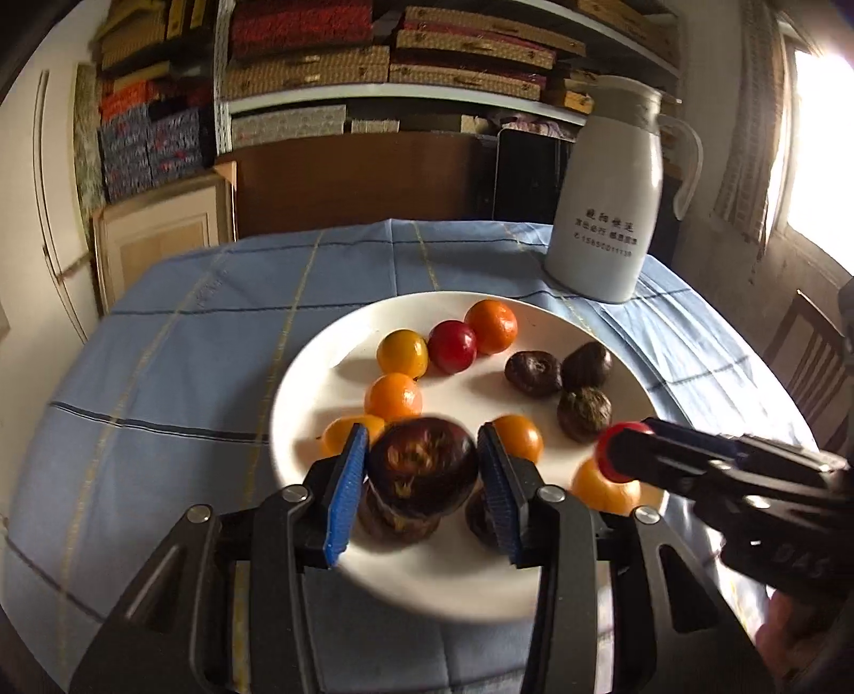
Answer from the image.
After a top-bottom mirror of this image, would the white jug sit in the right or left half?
right

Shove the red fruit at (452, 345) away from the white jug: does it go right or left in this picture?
left

